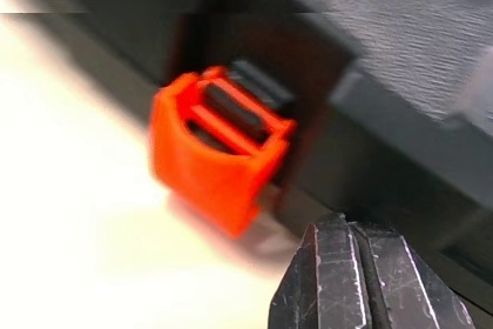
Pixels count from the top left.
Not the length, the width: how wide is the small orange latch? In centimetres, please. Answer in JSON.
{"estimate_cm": 3.0}
